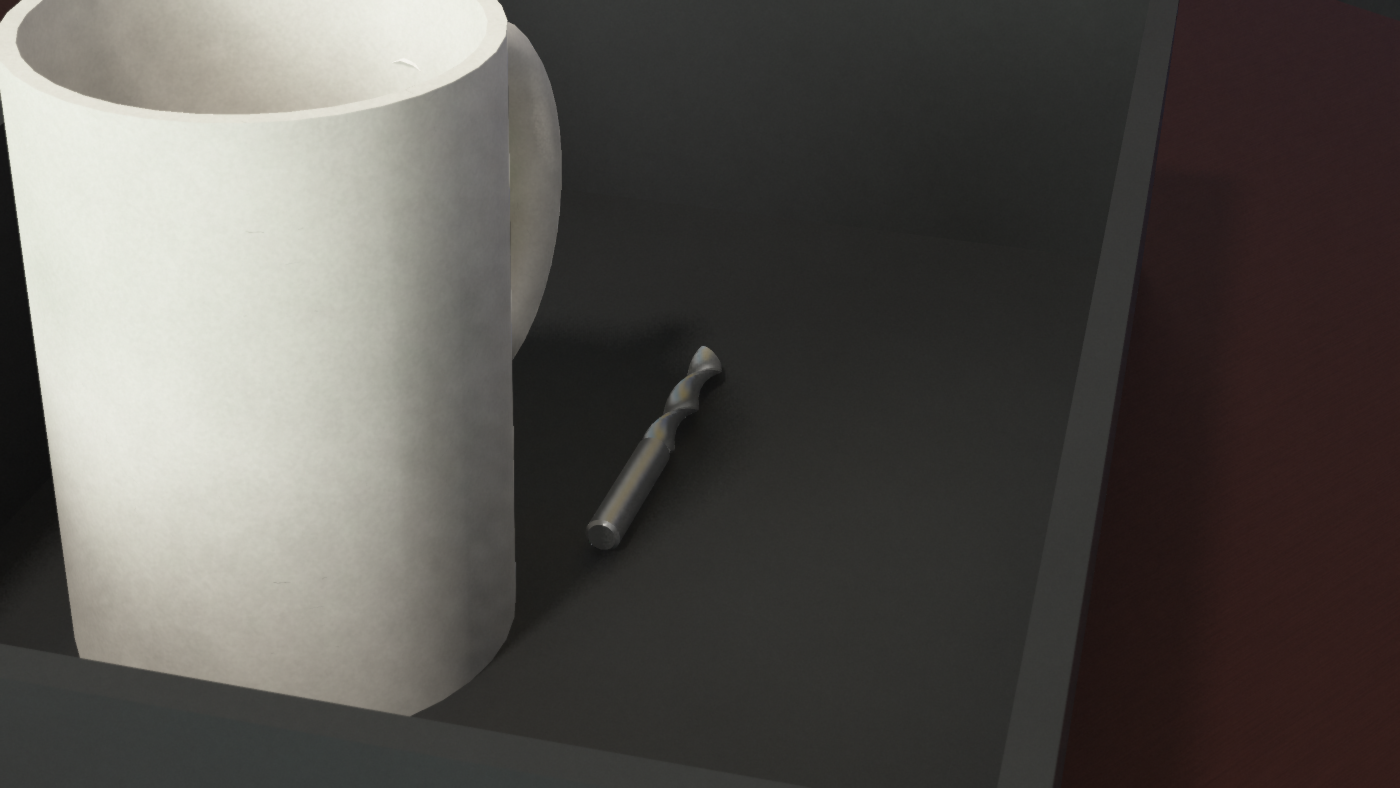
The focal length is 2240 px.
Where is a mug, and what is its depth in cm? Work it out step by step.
Pixel: (283, 328)
Endpoints: (37, 358), (513, 358)
Size in the image = 513 - 37 = 476 px
True size: about 7.3 cm
Depth = focal length * true size / size in the image = 2240 * 7.3 / 476 = 34.4 cm
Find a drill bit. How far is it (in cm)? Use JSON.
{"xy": [649, 456], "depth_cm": 42.3}
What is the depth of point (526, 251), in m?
0.412
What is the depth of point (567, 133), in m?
0.534
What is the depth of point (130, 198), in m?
0.311
